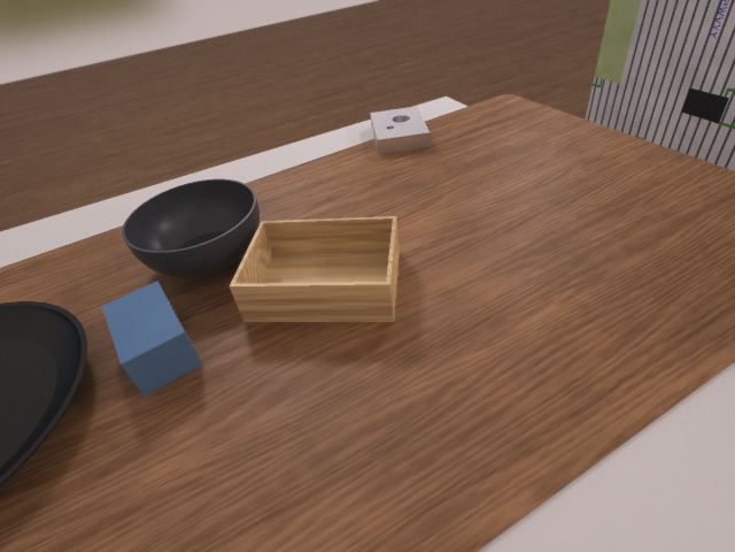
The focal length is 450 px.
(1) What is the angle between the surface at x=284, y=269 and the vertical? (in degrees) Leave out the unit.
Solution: 90
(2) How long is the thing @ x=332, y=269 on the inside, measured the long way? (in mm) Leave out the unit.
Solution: 88
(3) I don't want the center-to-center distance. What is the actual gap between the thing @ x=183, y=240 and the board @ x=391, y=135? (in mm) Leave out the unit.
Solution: 145
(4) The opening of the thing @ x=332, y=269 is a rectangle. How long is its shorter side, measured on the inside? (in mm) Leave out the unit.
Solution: 61
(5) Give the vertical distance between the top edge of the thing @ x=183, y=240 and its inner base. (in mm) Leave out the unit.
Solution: 35
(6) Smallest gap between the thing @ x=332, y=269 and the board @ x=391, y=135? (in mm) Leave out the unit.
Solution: 153
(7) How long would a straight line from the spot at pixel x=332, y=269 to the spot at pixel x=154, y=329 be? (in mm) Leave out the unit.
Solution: 114
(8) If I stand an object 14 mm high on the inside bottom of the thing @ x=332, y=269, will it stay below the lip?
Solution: yes
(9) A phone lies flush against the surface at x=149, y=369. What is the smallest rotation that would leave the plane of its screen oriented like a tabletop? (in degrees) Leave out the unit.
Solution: 90
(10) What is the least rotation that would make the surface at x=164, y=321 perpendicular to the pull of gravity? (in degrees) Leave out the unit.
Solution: 0
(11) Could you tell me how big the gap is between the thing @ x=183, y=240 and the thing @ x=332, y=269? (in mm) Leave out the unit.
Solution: 5
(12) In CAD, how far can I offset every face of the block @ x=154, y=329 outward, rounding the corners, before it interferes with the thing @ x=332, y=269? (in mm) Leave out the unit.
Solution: 32
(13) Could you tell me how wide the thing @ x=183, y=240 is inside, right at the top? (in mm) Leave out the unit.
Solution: 88
